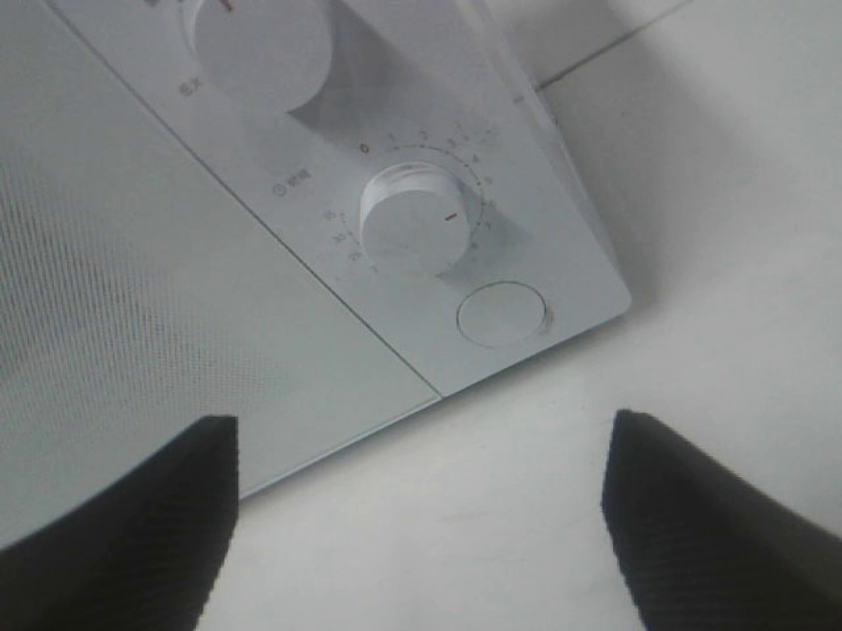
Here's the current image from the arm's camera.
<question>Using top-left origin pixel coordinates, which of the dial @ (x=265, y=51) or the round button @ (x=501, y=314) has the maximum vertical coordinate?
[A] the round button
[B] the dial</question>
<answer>A</answer>
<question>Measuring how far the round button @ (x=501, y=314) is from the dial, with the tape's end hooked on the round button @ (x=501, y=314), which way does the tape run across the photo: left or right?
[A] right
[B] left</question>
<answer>B</answer>
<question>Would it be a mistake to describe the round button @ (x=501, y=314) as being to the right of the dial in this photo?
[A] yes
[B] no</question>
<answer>B</answer>
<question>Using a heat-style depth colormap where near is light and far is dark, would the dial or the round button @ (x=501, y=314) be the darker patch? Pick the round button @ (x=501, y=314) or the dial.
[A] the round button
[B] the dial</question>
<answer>A</answer>
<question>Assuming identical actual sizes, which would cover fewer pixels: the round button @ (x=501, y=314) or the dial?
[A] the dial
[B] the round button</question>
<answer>B</answer>
